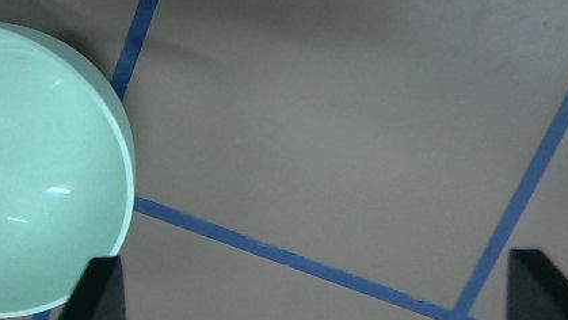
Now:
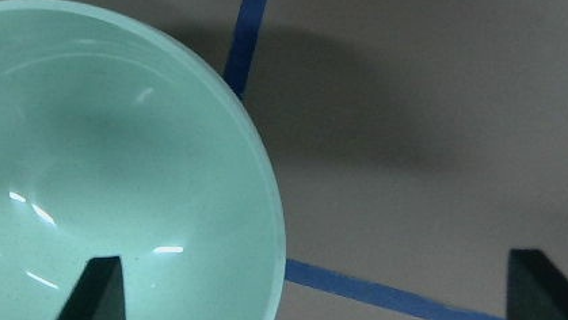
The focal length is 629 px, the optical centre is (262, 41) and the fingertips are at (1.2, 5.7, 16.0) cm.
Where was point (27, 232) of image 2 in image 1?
out of view
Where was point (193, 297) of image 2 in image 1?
[73, 224]
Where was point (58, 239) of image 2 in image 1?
out of view
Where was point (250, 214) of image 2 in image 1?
[113, 177]
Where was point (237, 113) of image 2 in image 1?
[107, 115]
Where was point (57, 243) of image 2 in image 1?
out of view
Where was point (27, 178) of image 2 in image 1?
out of view
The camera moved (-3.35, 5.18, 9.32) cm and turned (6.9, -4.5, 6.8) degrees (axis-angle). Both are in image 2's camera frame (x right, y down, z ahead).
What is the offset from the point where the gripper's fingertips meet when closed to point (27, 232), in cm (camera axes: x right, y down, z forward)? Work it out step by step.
Match in image 1: out of view, so can't triangulate
Depth by eye ≈ 25.3 cm
Right of the camera = (x - centre x) · depth / focal length = (27 - 262) · 25.3 / 629 = -9.5 cm
Down from the camera = (y - centre y) · depth / focal length = (232 - 41) · 25.3 / 629 = 7.7 cm
Offset = (right, down, depth) - fingertips = (-9.5, 7.7, 25.3) - (1.2, 5.7, 16.0) = (-10.7, 2.0, 9.3) cm
Between the fingers? no
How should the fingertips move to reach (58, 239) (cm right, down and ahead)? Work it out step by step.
Match in image 1: out of view, so can't triangulate
Depth by eye ≈ 25.4 cm
Right of the camera = (x - centre x) · depth / focal length = (58 - 262) · 25.4 / 629 = -8.2 cm
Down from the camera = (y - centre y) · depth / focal length = (239 - 41) · 25.4 / 629 = 8.0 cm
Offset = (right, down, depth) - fingertips = (-8.2, 8.0, 25.4) - (1.2, 5.7, 16.0) = (-9.4, 2.3, 9.4) cm
Between the fingers? no
